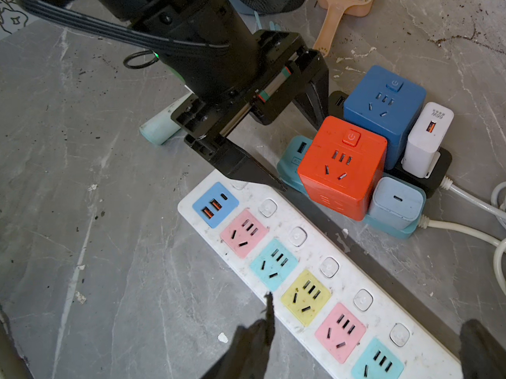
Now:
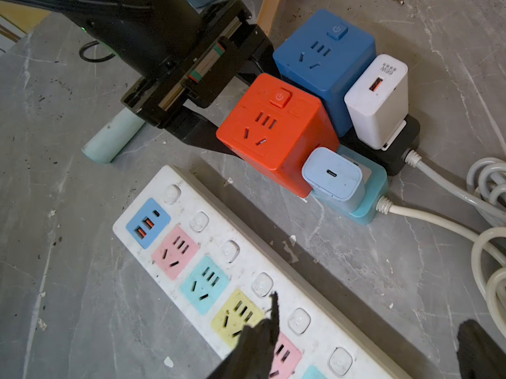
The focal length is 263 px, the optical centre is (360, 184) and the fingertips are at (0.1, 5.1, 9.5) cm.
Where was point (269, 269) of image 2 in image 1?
[335, 254]
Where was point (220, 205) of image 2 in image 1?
[283, 195]
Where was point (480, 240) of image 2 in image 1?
[502, 245]
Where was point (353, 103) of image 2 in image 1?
[416, 142]
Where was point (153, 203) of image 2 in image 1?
[221, 187]
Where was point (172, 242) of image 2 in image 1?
[241, 224]
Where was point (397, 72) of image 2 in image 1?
[446, 116]
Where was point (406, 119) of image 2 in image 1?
[439, 150]
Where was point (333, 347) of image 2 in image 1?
[393, 323]
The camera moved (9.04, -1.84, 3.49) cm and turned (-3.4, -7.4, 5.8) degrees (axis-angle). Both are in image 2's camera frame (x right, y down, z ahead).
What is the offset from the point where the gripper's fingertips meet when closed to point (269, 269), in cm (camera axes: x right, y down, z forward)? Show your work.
Same point in image 1: (335, 254)
Lens distortion: small
Corrected for the turn = (335, 254) rotated by (3.4, 7.4, -5.8) degrees = (375, 238)
Disparity in x = 375 − 269 = 106 px
Pixels from centre = 375 − 360 = 15 px
Depth = (focal length × move right − pixels from centre × move ahead) / disparity = (263 × 9.04 − 15 × 3.49) / 106 = (2377.52 − 52.35) / 106 = 2325.17 / 106 = 21.9 cm
Right of the camera ≈ -7.6 cm
Down from the camera ≈ 6.6 cm
Offset = (right, down, depth) − fingertips = (-7.6, 6.6, 21.9) − (0.1, 5.1, 9.5) = (-7.7, 1.5, 12.4) cm
Is that point where the fingertips would close? no
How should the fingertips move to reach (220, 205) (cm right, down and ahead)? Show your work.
Same point in image 1: (283, 195)
Lens distortion: small
Corrected for the turn = (283, 195) rotated by (3.4, 7.4, -5.8) degrees = (319, 185)
Disparity in x = 319 − 220 = 99 px
Pixels from centre = 319 − 360 = -41 px
Depth = (focal length × move right − pixels from centre × move ahead) / disparity = (263 × 9.04 − (-41) × 3.49) / 99 = (2377.52 − (-143.09)) / 99 = 2520.61 / 99 = 25.5 cm
Right of the camera = (x − centre x) × depth / focal length = (220 − 360) × 25.5 / 263 = -13.6 cm
Down from the camera = (y − centre y) × depth / focal length = (205 − 184) × 25.5 / 263 = 2.0 cm
Offset = (right, down, depth) − fingertips = (-13.6, 2.0, 25.5) − (0.1, 5.1, 9.5) = (-13.7, -3.1, 16.0) cm
Is that point where the fingertips would close? no
